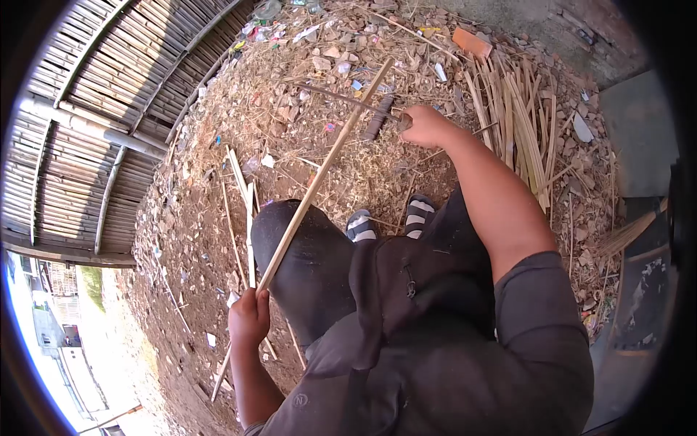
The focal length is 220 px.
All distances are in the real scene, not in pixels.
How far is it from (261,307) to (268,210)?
192mm

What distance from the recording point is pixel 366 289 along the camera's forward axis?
27.2 cm

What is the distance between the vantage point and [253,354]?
0.336 meters

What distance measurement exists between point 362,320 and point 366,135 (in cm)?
74.3

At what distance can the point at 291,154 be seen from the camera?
0.904 m

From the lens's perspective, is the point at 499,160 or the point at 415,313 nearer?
the point at 415,313

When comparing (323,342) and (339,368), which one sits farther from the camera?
(323,342)

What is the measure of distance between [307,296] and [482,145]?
40.1cm

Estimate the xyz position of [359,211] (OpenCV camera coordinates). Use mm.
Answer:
(50, -11, 791)

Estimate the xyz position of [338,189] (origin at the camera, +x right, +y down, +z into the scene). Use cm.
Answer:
(-2.6, -9.6, 83.8)

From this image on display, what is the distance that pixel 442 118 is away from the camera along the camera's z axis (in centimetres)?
34.7

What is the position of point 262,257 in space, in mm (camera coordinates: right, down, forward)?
(-163, 83, 412)

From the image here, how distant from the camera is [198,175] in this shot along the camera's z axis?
1064 mm

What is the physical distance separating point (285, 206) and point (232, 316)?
242 millimetres

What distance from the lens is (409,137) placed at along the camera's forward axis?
0.394 metres

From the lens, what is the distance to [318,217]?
0.444 m

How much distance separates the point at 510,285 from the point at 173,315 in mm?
1648

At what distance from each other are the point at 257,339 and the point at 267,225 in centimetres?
22.2

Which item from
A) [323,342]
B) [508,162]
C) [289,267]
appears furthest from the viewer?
[508,162]

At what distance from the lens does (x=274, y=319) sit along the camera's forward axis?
831mm

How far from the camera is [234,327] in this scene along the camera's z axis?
34.6cm

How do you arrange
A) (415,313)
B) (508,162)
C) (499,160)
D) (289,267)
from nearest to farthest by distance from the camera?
(415,313) < (499,160) < (289,267) < (508,162)
